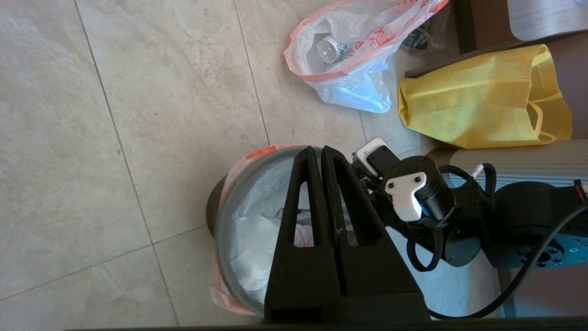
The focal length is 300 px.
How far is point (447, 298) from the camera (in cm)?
105.2
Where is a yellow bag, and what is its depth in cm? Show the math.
Position in the image: (482, 101)
Opposite edges: (475, 56), (490, 148)
Size in pixels = sqrt((490 - 475)^2 + (148 - 56)^2) = 93 px
Actual size: about 24.8 cm
Distance = focal length * actual size / size in pixels = 300 * 24.8 / 93 = 80.0 cm
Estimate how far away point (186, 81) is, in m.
0.641
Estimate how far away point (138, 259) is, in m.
0.592
